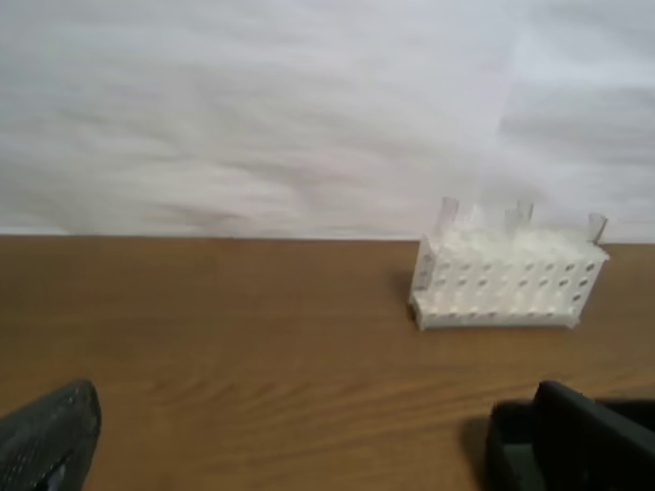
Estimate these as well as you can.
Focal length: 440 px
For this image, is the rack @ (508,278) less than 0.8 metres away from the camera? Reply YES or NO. YES
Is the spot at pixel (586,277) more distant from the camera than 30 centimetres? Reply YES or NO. YES
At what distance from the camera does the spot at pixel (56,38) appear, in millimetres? 463 millimetres
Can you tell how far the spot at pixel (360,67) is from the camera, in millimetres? 511 millimetres
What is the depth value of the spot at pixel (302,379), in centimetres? 39.4 centimetres
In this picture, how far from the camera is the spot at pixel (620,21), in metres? 0.516 metres
